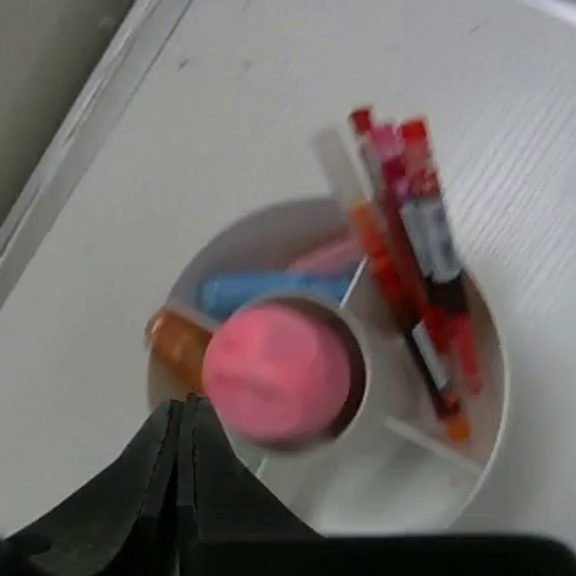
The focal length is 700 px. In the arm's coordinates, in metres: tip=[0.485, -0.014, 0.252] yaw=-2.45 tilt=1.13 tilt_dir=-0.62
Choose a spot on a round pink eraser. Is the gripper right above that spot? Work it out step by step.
Round pink eraser: at (291, 372)
Where the gripper would land: (321, 424)
Offset right in the picture ≈ -0.003 m
Offset up in the picture ≈ 0.015 m
Picture right, in the arm's axes = (cos(yaw), sin(yaw)) = (cos(-2.45), sin(-2.45)) = (-0.770, -0.638)
Picture up, in the arm's axes = (-sin(yaw), cos(yaw)) = (0.638, -0.770)
Move = offset right · picture right + offset up · picture up = -0.003 · (-0.770, -0.638) + 0.015 · (0.638, -0.770) = (0.012, -0.010) m
Goal = tip + move = (0.485, -0.014) + (0.012, -0.010) = (0.497, -0.024) m
Distance to move = √(0.012² + (-0.010)²) = 0.016 m
Lined up (within 0.02 m)? 0.016 < 0.02, so yes
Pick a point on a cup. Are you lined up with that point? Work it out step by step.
Cup: at (494, 397)
Where the gripper would land: (321, 424)
Offset right in the picture ≈ 0.046 m
Offset up in the picture ≈ 0.010 m
Picture right, in the arm's axes = (cos(yaw), sin(yaw)) = (cos(-2.45), sin(-2.45)) = (-0.770, -0.638)
Picture up, in the arm's axes = (-sin(yaw), cos(yaw)) = (0.638, -0.770)
Move = offset right · picture right + offset up · picture up = 0.046 · (-0.770, -0.638) + 0.010 · (0.638, -0.770) = (-0.029, -0.037) m
Goal = tip + move = (0.485, -0.014) + (-0.029, -0.037) = (0.456, -0.051) m
Distance to move = √((-0.029)² + (-0.037)²) = 0.047 m
Lined up (within 0.02 m)? 0.047 ≥ 0.02, so no
